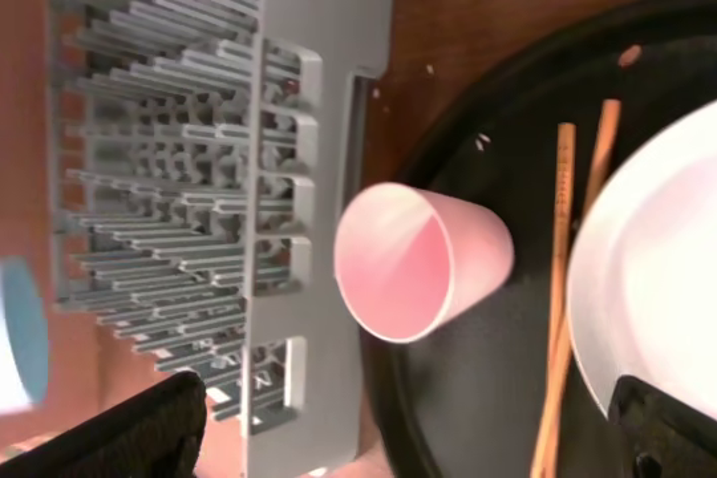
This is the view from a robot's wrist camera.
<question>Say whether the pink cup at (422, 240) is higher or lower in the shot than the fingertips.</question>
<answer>higher</answer>
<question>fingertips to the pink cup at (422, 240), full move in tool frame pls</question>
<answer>right by 0.9 centimetres, down by 3.3 centimetres, forward by 15.1 centimetres</answer>
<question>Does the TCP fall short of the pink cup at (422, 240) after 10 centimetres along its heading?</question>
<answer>yes</answer>
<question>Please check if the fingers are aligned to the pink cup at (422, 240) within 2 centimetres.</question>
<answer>no</answer>
